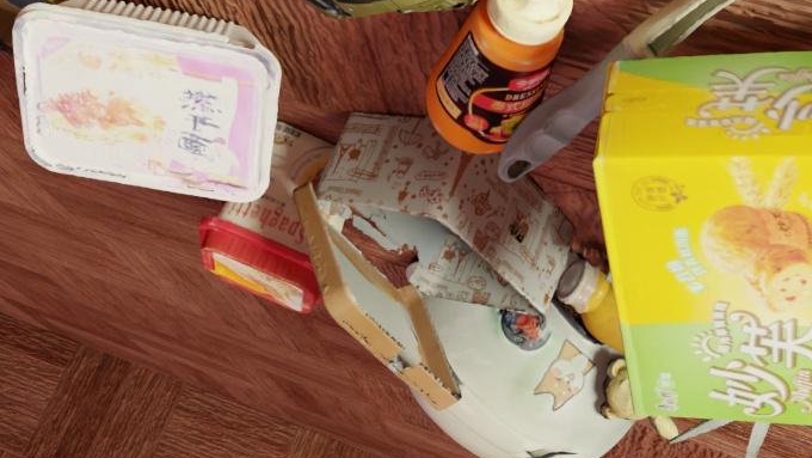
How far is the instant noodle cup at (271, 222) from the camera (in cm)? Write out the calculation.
Edge pixels: (280, 121), (280, 305)
Physical size ≈ 15.2 cm
Size in pixels = 305 - 121 = 184 px
Focal length ≈ 1100 px
Depth = focal length · physical size / size in pixels = 1100 · 15.2 / 184 = 90.9 cm
